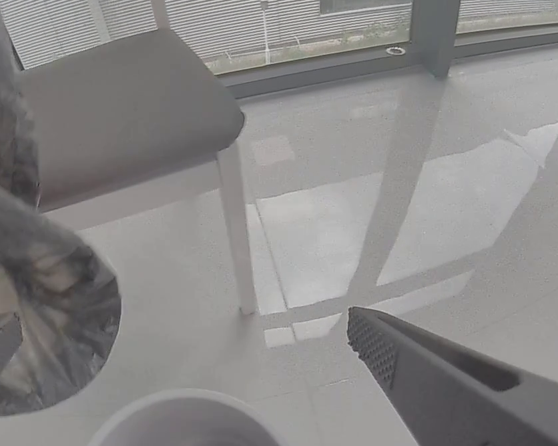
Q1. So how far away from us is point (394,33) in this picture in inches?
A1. 46.9

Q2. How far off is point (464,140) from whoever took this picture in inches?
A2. 38.3

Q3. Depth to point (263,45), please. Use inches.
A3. 42.3

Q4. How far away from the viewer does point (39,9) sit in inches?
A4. 28.7

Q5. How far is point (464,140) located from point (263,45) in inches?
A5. 27.6

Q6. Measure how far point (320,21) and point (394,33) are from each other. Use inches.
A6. 12.8

